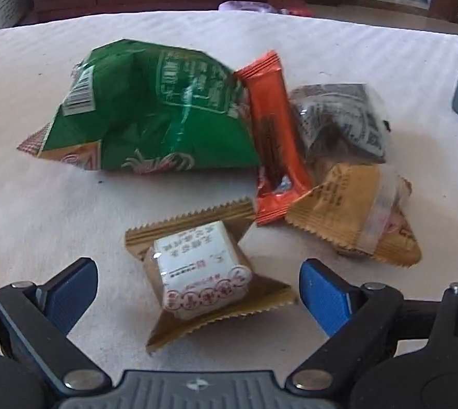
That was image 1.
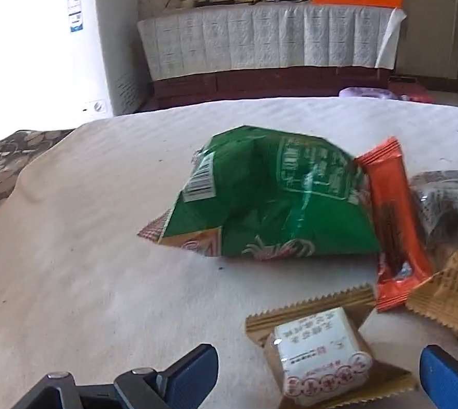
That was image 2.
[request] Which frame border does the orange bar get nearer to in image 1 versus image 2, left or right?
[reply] Left.
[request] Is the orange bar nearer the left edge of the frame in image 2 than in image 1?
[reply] No.
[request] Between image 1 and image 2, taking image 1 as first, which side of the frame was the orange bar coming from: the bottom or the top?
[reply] The top.
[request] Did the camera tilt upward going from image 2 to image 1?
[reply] No.
